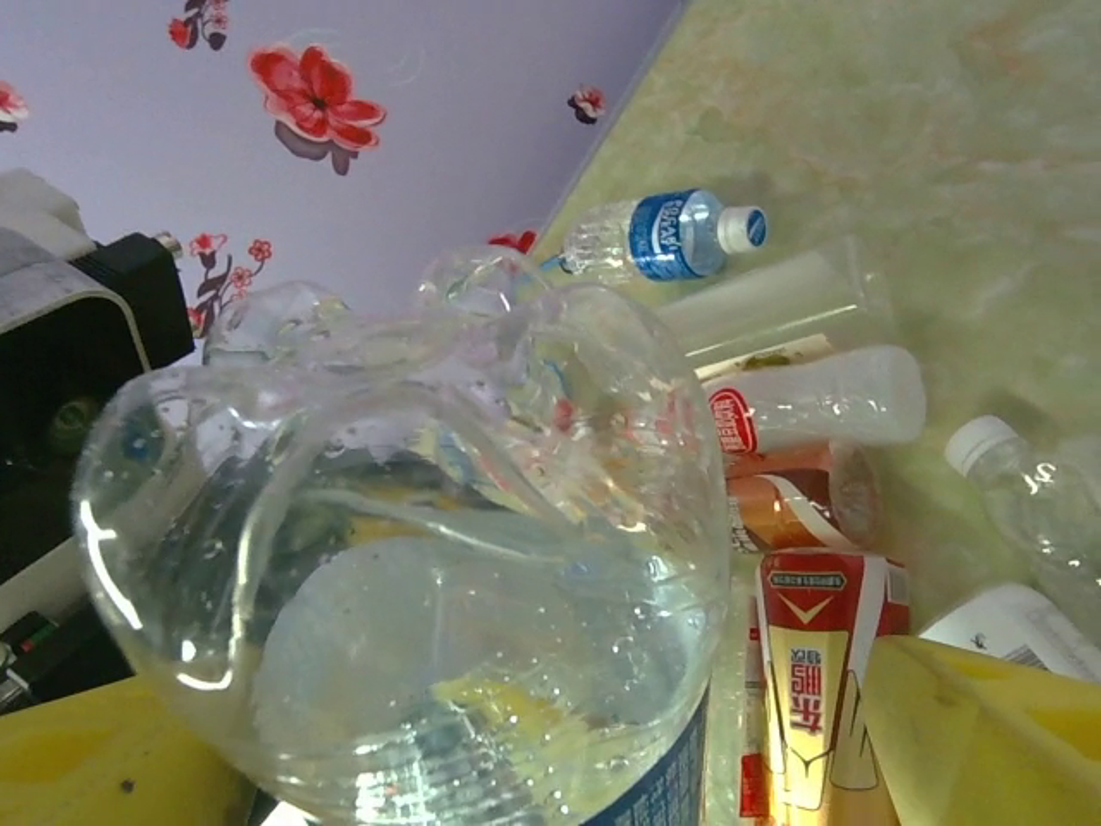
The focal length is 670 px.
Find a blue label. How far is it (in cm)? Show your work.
Position in the image: (659, 258)
Endpoints: (660, 195), (665, 279)
Size in pixels = sqrt((665 - 660)^2 + (279 - 195)^2) = 84 px
Actual size ≈ 5.9 cm
Depth = focal length * actual size / size in pixels = 670 * 5.9 / 84 = 47.1 cm
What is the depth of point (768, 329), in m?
0.404
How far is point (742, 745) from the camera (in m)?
0.343
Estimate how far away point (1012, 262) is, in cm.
36.5
